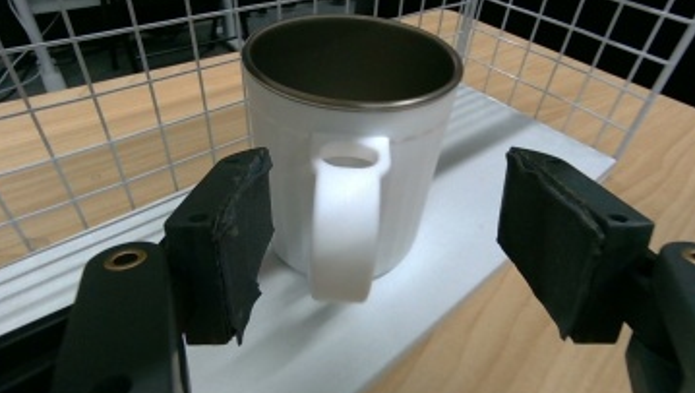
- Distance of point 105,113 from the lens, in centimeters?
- 32.4 centimeters
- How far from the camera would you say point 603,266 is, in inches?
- 2.9 inches
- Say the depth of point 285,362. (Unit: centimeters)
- 17.4 centimeters
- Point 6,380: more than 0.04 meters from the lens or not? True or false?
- true
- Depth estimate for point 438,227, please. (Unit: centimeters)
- 23.6 centimeters
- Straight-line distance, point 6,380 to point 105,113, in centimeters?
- 30.8 centimeters
